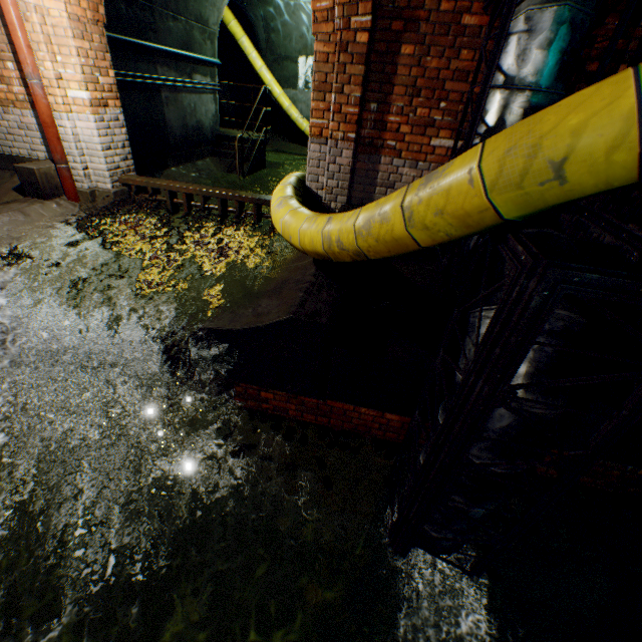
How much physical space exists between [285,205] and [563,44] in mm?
2608

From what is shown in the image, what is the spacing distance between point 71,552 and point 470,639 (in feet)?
21.6

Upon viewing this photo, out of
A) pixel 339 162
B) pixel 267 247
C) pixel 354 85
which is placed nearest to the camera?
pixel 354 85

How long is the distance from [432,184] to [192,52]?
8.69 metres

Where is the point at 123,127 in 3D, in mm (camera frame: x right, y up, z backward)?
(-3181, 3116, -5180)

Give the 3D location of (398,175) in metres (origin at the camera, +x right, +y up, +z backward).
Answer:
(1.01, 1.90, -4.18)

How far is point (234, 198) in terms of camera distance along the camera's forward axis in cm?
505

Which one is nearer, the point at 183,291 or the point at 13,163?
the point at 183,291

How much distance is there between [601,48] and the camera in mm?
3203

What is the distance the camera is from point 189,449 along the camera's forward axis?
16.4 feet

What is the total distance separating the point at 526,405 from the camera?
5.80 feet

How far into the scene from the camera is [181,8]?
262 inches

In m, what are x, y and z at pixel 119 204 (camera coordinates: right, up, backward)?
(-3.29, 1.91, -5.25)

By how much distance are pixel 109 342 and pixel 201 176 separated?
542 cm

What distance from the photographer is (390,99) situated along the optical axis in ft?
12.4

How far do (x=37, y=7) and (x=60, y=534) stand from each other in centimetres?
779

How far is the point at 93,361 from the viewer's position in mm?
4266

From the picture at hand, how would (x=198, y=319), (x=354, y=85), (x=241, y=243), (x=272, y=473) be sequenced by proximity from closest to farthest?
1. (x=198, y=319)
2. (x=354, y=85)
3. (x=272, y=473)
4. (x=241, y=243)

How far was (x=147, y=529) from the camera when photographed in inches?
220

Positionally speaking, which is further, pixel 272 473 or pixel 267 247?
pixel 267 247

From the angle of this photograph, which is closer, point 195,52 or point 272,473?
point 272,473

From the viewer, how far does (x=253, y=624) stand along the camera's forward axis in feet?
16.1

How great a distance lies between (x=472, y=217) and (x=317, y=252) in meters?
1.53
